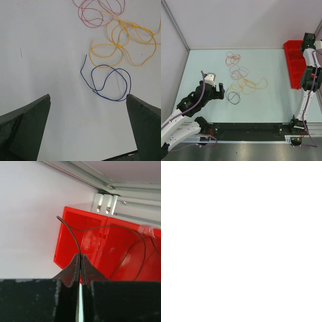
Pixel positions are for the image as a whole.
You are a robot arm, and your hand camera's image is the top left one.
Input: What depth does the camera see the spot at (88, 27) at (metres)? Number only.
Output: 0.38
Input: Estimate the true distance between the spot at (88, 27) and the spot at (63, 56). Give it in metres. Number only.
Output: 0.12
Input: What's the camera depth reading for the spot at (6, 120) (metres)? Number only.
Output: 0.08
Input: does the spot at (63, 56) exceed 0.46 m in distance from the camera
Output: no
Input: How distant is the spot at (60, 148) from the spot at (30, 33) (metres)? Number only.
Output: 0.31
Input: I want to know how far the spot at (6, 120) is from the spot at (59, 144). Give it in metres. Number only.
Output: 0.28
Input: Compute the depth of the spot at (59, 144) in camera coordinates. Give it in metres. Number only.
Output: 0.32
